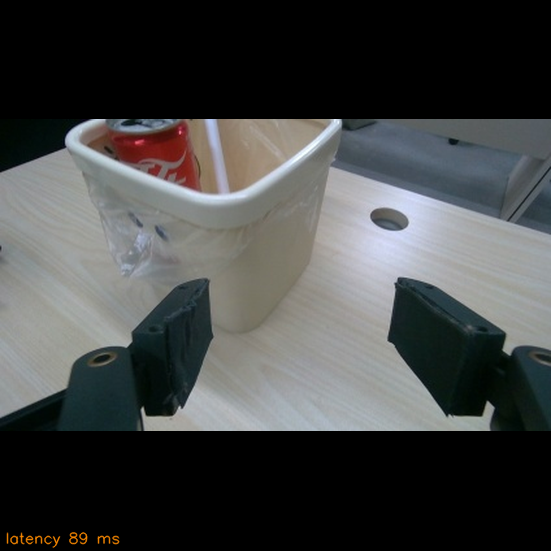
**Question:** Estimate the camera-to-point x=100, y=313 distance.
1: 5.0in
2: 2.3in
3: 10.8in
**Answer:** 3

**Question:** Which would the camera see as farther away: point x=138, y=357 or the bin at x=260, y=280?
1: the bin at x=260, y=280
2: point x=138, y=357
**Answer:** 1

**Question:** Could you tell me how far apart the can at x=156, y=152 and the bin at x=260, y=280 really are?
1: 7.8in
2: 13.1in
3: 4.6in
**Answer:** 3

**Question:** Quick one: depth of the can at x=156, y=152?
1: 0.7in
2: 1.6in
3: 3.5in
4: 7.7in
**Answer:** 4

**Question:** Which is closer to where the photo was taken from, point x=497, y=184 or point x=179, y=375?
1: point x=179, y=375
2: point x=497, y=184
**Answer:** 1

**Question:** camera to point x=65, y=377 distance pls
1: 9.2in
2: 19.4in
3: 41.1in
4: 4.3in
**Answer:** 1

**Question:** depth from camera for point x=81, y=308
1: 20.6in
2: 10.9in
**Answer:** 2

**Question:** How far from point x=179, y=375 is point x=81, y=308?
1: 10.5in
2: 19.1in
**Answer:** 1

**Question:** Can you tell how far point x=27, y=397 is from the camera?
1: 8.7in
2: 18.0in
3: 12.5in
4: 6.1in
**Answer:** 1

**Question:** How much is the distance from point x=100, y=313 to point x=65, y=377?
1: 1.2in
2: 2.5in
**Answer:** 2

